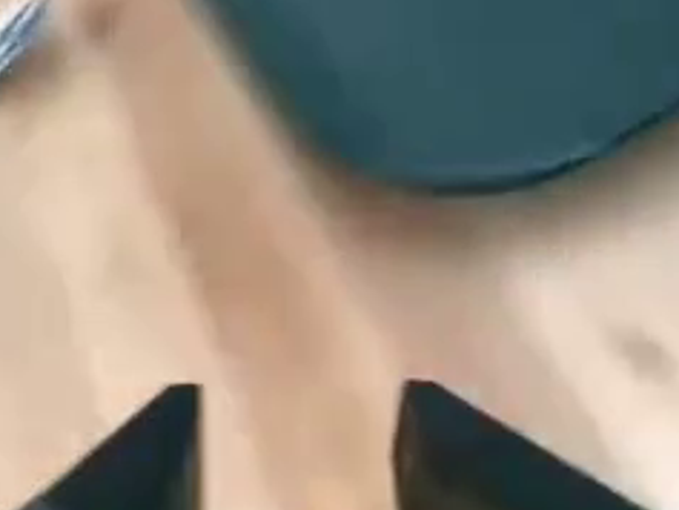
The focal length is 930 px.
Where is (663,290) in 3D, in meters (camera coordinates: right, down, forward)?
(0.083, 0.009, 0.256)

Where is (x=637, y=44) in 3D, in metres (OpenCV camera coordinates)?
(0.089, -0.064, 0.297)

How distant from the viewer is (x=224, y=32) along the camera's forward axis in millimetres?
355

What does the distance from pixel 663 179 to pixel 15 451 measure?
0.686ft

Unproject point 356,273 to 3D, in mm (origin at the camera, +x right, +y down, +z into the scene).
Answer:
(4, 6, 284)

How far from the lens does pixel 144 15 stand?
374 millimetres

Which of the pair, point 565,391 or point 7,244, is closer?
point 565,391

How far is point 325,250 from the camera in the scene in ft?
0.954

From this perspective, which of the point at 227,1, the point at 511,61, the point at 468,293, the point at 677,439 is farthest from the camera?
the point at 227,1

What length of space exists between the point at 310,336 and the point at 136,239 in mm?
77

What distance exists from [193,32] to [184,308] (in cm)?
12.3

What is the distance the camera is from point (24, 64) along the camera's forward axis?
38.0 centimetres

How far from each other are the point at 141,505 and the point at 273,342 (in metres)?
0.207

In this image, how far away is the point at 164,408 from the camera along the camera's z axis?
0.313 feet

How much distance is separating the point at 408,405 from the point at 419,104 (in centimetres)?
21.6

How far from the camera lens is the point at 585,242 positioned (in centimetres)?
26.9

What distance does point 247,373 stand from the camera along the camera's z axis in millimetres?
276

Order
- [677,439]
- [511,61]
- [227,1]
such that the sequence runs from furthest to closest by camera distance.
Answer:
[227,1]
[511,61]
[677,439]

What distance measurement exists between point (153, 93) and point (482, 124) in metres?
0.127

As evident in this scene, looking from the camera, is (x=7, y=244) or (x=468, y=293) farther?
(x=7, y=244)

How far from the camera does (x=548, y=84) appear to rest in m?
0.299

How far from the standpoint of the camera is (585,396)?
0.247m

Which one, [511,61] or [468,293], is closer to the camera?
[468,293]
